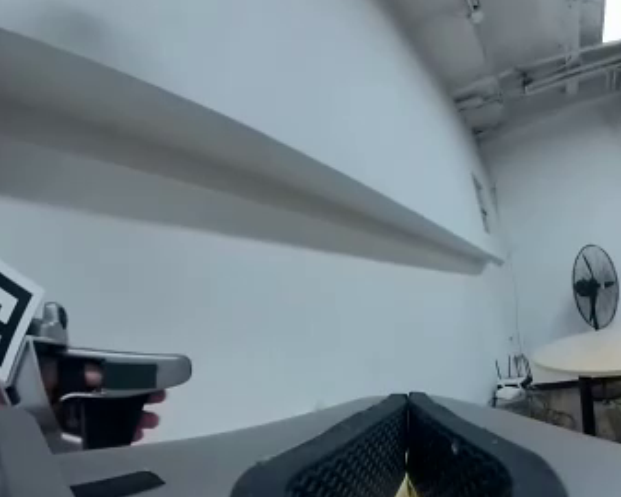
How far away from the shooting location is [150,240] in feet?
1.65

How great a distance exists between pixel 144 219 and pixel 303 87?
1.495ft

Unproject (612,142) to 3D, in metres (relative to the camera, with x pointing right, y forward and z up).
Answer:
(3.050, 1.706, 1.223)

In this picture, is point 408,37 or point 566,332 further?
point 566,332

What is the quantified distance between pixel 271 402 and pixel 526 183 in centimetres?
324.0

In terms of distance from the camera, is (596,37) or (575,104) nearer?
(596,37)

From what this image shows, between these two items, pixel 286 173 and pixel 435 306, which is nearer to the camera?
pixel 286 173

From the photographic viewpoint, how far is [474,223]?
1.68 meters

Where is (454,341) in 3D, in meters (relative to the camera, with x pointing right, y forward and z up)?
(0.787, 1.371, -0.537)

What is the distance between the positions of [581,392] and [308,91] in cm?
195.0

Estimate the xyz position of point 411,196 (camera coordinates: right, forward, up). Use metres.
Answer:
(0.364, 0.966, 0.199)

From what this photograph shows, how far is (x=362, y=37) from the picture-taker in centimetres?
100.5

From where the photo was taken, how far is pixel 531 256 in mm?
2289

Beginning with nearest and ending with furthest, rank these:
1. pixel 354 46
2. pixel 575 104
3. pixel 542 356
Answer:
pixel 354 46 → pixel 542 356 → pixel 575 104

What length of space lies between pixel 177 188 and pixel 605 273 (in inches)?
124.52

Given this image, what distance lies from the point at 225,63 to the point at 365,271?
71.5 cm

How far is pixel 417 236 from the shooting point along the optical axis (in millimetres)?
1299

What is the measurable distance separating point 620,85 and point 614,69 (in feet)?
1.31

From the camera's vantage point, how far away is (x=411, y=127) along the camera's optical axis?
3.855 feet

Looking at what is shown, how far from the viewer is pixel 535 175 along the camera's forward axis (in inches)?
92.45

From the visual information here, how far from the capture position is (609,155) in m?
1.74

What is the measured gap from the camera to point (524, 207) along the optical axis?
241.1cm

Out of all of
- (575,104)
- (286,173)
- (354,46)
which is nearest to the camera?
(286,173)
